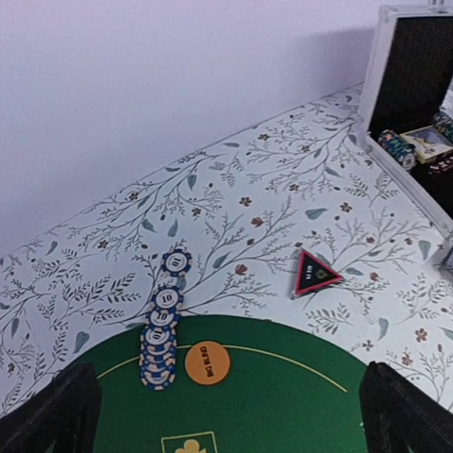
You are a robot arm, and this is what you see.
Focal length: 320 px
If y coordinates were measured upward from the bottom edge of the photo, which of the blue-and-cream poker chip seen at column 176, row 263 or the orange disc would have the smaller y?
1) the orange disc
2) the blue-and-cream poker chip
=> 1) the orange disc
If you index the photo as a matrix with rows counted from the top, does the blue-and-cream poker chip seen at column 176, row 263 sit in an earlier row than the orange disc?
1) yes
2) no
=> 1) yes
